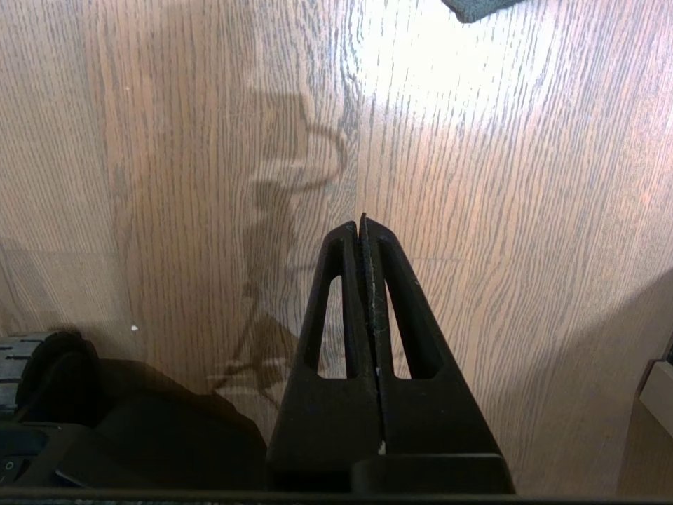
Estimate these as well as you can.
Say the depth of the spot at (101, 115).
Roughly 16.3 inches from the viewpoint.

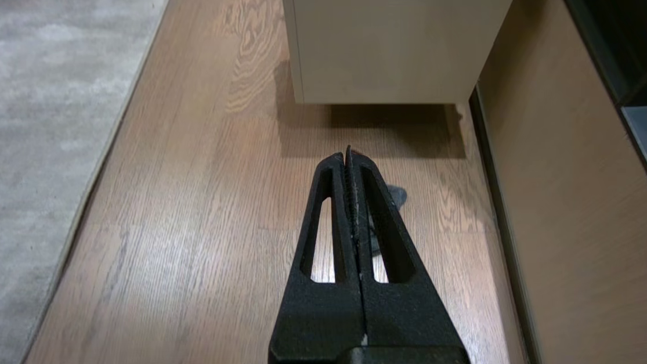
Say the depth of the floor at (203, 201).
Roughly 32.5 inches from the viewpoint.

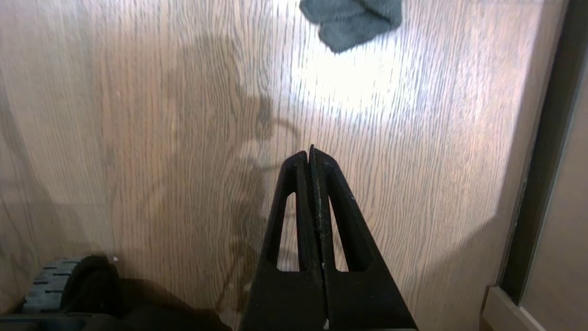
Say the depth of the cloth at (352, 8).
Roughly 17.2 inches from the viewpoint.

